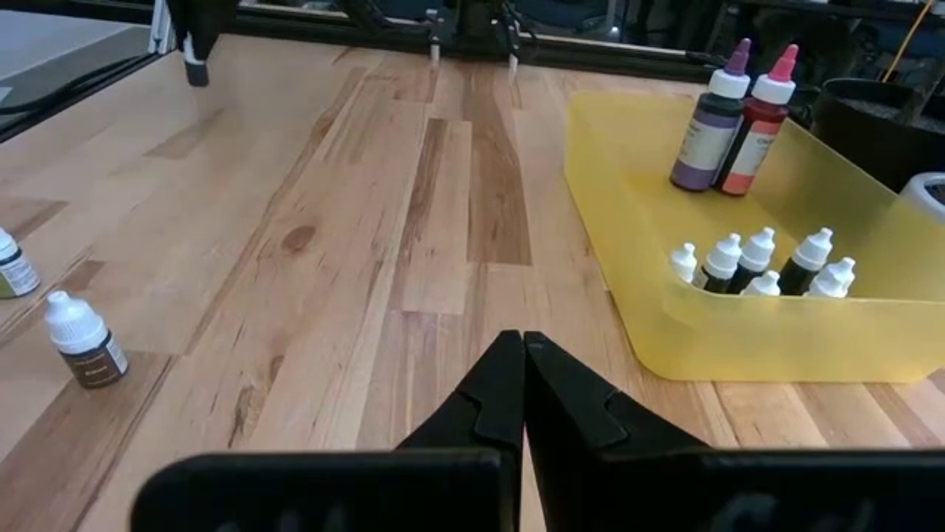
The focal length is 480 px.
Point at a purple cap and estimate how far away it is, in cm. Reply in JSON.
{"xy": [736, 64], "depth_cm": 36.1}
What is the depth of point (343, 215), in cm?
34.0
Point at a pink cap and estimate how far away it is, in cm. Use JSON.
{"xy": [783, 68], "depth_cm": 36.8}
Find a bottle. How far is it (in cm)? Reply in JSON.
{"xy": [719, 108], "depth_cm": 37.2}
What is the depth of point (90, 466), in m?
0.19
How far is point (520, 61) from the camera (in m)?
0.68
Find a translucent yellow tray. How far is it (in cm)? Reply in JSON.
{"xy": [706, 337], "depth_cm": 22.8}
